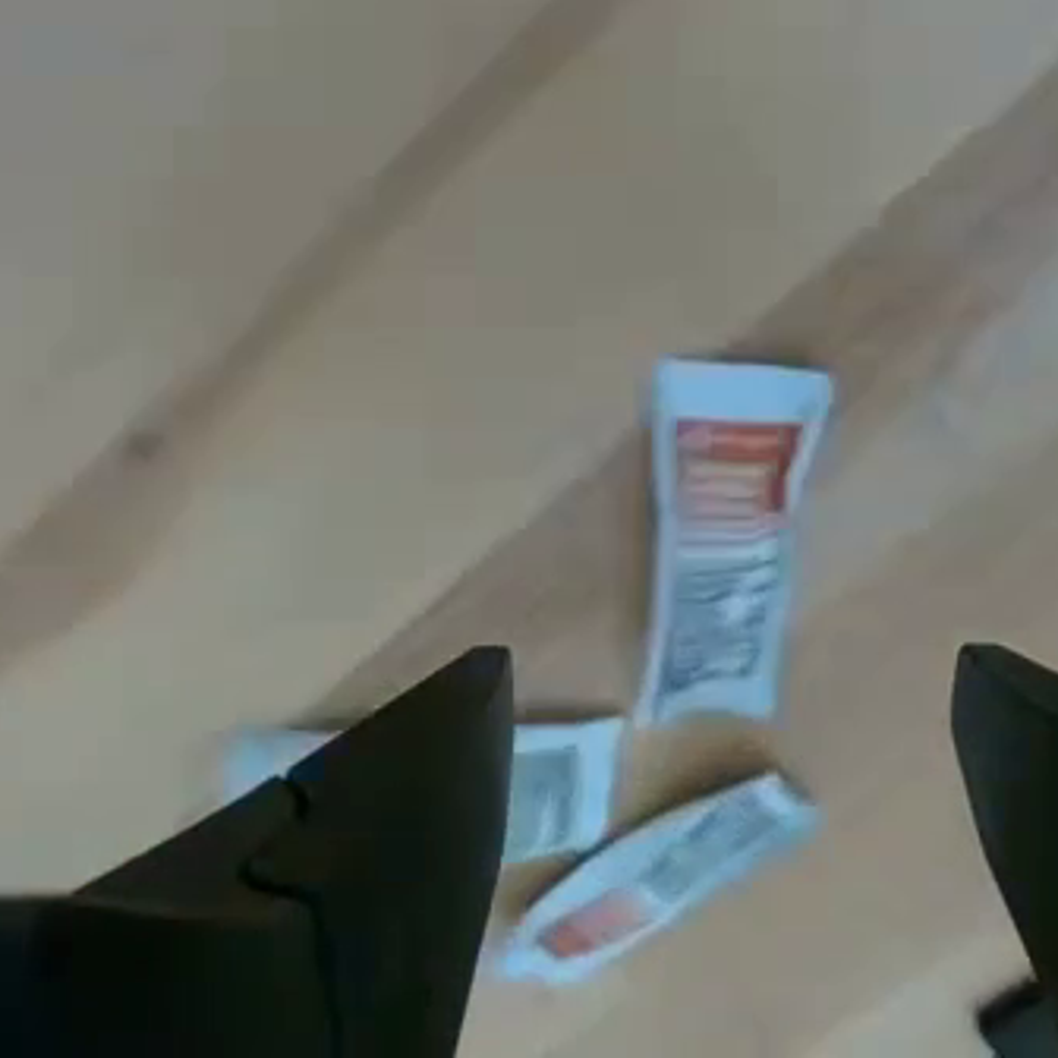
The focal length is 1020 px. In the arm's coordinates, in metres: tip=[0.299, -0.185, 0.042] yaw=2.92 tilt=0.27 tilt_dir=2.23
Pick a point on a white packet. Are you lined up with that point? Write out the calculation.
White packet: pixel (741, 414)
Going straight down, the gripper lands at: (650, 504)
Offset right in the image ≈ 0.013 m
Offset up in the image ≈ 0.012 m
Image right, in the arm's axes = (cos(yaw), sin(yaw)) = (cos(2.92), sin(2.92)) = (-0.976, 0.220)
Image up, in the arm's axes = (-sin(yaw), cos(yaw)) = (-0.220, -0.976)
Move = offset right × image right + offset up × image up = 0.013 × (-0.976, 0.220) + 0.012 × (-0.220, -0.976) = (-0.015, -0.009) m
Target = tip + move = (0.299, -0.185) + (-0.015, -0.009) = (0.284, -0.194) m
Distance to move = √((-0.015)² + (-0.009)²) = 0.017 m
Lined up (within 0.02 m)? 0.017 < 0.02, so yes
